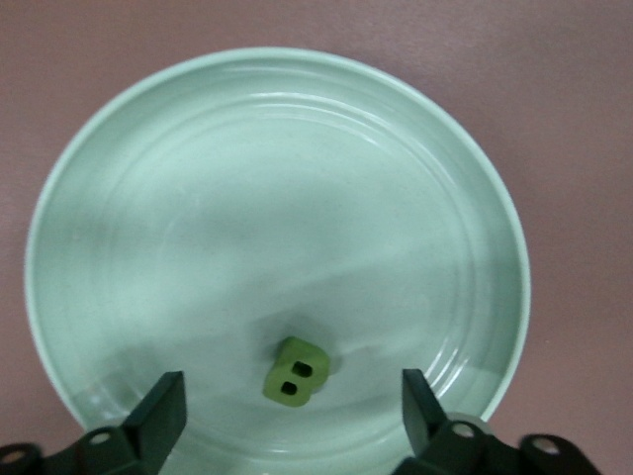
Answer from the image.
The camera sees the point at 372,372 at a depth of 0.180 metres.
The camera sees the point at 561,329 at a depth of 0.177 metres.
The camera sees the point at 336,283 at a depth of 0.170 metres.
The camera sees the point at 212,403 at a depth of 0.185 metres.
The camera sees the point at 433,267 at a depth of 0.166 metres.
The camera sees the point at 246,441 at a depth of 0.188 metres.
